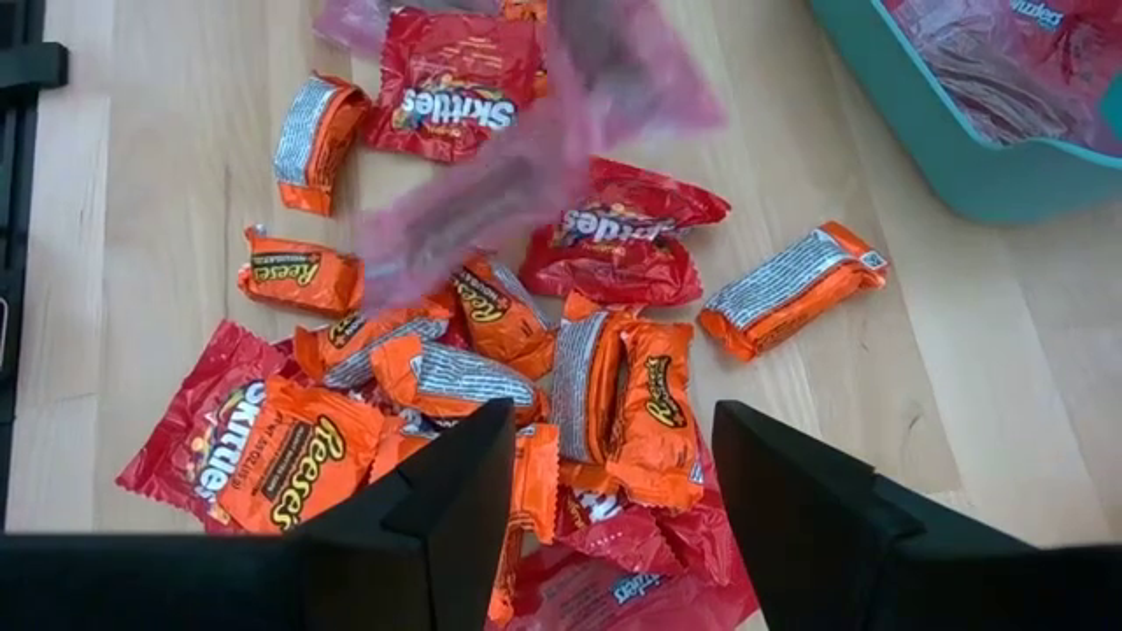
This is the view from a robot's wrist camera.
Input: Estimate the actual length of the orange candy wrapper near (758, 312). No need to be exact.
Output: about 8 cm
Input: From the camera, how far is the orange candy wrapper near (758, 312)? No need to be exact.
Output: about 23 cm
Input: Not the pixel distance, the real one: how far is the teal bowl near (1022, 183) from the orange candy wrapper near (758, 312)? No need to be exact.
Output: about 10 cm
